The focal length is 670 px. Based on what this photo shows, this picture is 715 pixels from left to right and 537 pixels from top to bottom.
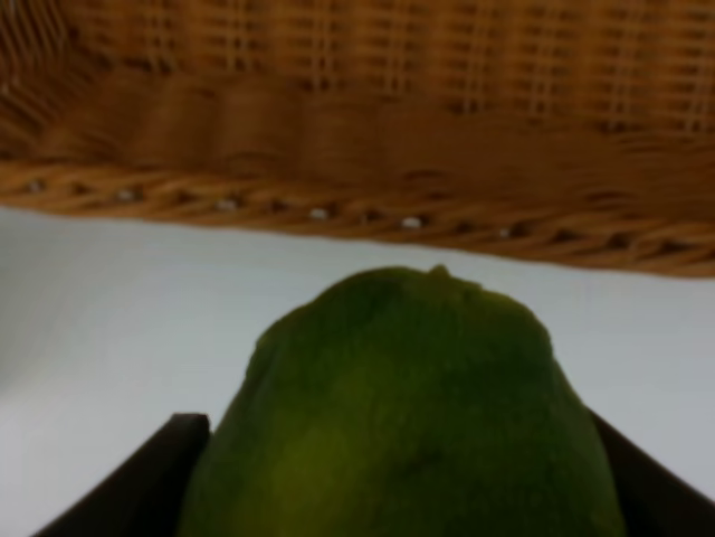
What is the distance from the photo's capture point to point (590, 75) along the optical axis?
22.1 cm

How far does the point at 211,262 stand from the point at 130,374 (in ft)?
0.171

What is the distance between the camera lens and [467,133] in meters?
0.214

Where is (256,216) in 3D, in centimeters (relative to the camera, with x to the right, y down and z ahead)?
(-2.5, -1.5, 17.2)

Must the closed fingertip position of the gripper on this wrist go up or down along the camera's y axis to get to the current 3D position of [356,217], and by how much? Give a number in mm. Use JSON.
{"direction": "up", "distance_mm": 45}

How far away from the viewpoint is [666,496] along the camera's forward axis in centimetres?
10.4

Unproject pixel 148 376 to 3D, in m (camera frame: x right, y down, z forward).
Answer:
(-0.077, 0.038, 0.251)

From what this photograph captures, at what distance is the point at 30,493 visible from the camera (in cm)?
9.0

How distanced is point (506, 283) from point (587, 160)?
60 mm

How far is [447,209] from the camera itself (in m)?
0.174

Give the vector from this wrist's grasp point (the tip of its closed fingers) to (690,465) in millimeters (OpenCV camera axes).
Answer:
(45, -2, -20)

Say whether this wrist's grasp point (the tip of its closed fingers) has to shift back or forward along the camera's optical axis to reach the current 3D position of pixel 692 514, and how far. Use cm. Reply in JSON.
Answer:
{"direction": "back", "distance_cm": 2.1}

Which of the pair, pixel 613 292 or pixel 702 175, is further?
pixel 613 292

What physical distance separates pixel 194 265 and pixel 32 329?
0.062m

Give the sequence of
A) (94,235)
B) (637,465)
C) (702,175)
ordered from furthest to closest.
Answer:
(94,235), (702,175), (637,465)

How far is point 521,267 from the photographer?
0.252 m

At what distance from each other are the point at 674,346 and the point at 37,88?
23.9 centimetres

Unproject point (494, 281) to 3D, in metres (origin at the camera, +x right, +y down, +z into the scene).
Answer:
(0.052, 0.003, 0.253)

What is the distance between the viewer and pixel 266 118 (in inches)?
8.06

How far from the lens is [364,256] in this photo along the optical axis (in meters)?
0.247

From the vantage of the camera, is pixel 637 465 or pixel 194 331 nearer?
pixel 637 465

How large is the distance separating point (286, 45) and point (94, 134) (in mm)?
68

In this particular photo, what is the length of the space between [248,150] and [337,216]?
38 mm

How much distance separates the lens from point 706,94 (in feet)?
0.727

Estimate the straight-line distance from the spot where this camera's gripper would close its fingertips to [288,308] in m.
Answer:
0.134

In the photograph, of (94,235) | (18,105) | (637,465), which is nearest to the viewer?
(637,465)
